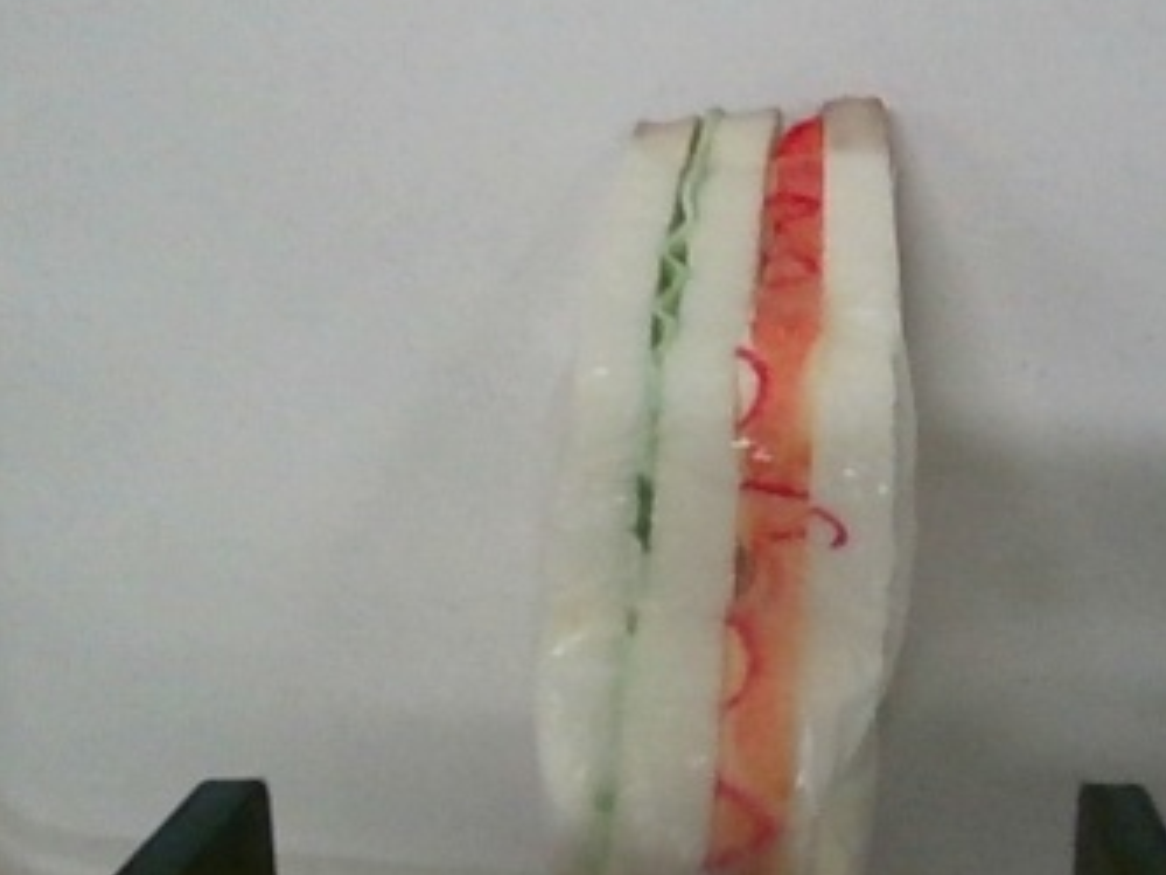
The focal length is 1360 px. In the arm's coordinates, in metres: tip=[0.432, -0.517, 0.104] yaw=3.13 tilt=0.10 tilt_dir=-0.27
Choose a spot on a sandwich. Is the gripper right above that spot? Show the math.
Sandwich: pixel (726, 561)
Where the gripper would land: (709, 736)
Error right in the picture ≈ 0.002 m
Error up in the picture ≈ 0.021 m
Picture right, in the arm's axes = (cos(yaw), sin(yaw)) = (cos(3.13), sin(3.13)) = (-1.000, 0.012)
Picture up, in the arm's axes = (-sin(yaw), cos(yaw)) = (-0.012, -1.000)
Move = error right × picture right + error up × picture up = 0.002 × (-1.000, 0.012) + 0.021 × (-0.012, -1.000) = (-0.002, -0.021) m
New position = tip + move = (0.432, -0.517) + (-0.002, -0.021) = (0.430, -0.538) m
Length of the move = √((-0.002)² + (-0.021)²) = 0.021 m
Lined up (within 0.02 m)? 0.021 ≥ 0.02, so no
